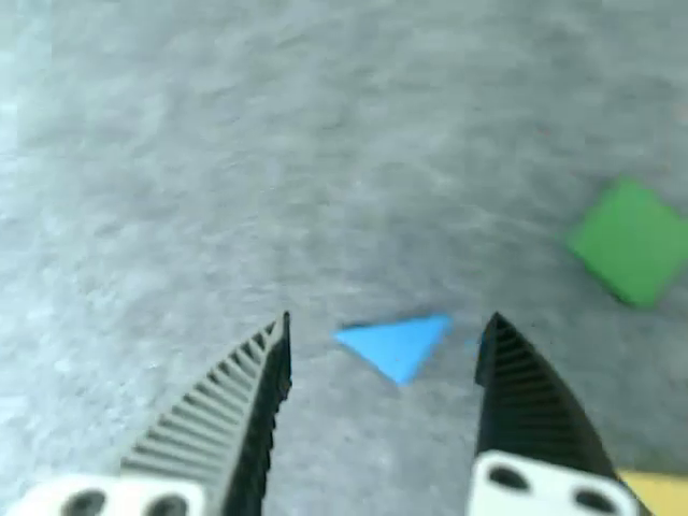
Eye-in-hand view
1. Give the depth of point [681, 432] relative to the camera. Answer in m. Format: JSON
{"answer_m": 0.181}
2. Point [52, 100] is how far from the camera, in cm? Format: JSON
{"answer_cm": 17.6}
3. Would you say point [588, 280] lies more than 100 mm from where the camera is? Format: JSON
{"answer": true}
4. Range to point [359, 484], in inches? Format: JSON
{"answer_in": 7.4}
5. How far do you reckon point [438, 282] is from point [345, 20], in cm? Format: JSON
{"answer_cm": 9.7}
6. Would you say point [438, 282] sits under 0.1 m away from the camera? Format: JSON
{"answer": false}
